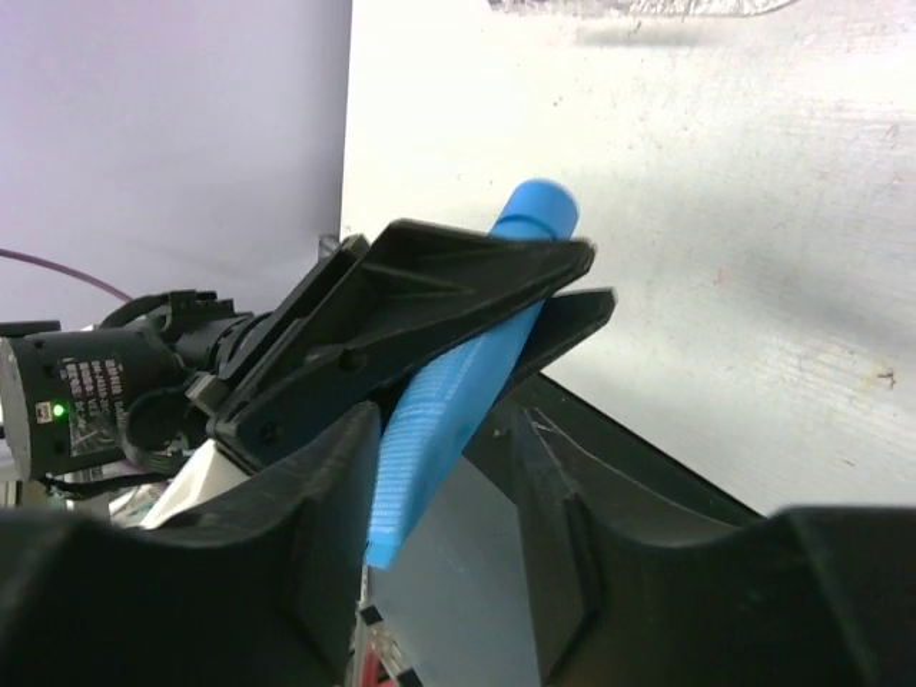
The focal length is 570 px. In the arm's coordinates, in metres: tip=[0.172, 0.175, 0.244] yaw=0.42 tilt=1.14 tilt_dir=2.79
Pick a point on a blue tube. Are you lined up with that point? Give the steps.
Blue tube: at (447, 401)
Spot straight below the gripper: (857, 332)
Gap right in the image ≈ -0.015 m
Gap up in the image ≈ -0.002 m
Image right, in the arm's axes = (cos(yaw), sin(yaw)) = (cos(0.42), sin(0.42)) = (0.913, 0.408)
Image up, in the arm's axes = (-sin(yaw), cos(yaw)) = (-0.408, 0.913)
Move = gap right * image right + gap up * image up = -0.015 * (0.913, 0.408) + (-0.002) * (-0.408, 0.913) = (-0.013, -0.008) m
Target = tip + move = (0.172, 0.175) + (-0.013, -0.008) = (0.159, 0.167) m
Length of the move = sqrt((-0.013)^2 + (-0.008)^2) = 0.015 m
Lined up (within 0.02 m)? 0.015 < 0.02, so yes
